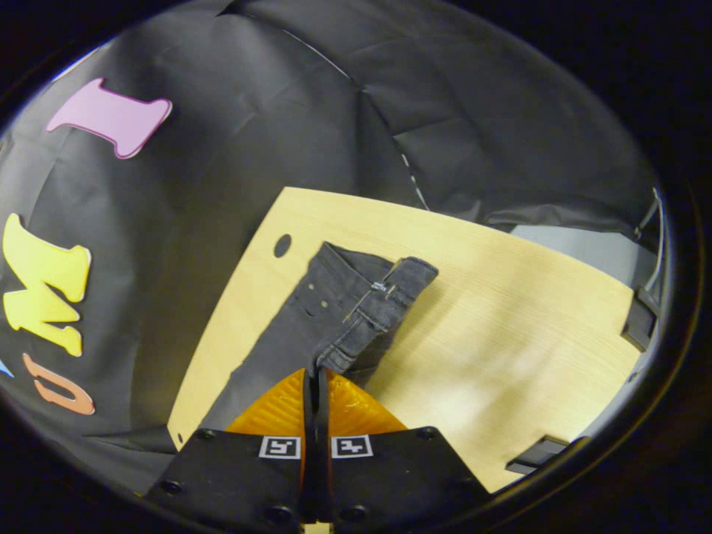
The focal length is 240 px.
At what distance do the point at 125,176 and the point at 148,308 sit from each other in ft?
1.085

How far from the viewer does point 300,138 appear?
18.89 inches

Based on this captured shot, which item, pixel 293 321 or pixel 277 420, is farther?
pixel 293 321

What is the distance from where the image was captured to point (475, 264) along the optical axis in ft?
0.744

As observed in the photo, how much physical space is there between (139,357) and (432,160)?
108.4 centimetres

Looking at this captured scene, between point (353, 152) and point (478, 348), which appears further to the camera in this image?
point (353, 152)

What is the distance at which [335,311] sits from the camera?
0.301 metres

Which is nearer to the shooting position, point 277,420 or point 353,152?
point 277,420

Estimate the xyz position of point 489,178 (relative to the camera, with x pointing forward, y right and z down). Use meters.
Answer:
(0.648, 0.457, -0.326)

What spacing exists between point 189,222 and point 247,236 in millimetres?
156

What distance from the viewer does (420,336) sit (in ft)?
0.760

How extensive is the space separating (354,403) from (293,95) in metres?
0.612

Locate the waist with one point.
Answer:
[375,311]

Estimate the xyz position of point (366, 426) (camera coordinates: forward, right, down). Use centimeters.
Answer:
(7.6, 0.8, 7.2)

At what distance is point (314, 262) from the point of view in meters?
0.353

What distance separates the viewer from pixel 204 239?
43.8 cm

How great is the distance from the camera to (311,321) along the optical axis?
12.41 inches

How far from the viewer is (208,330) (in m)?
0.512
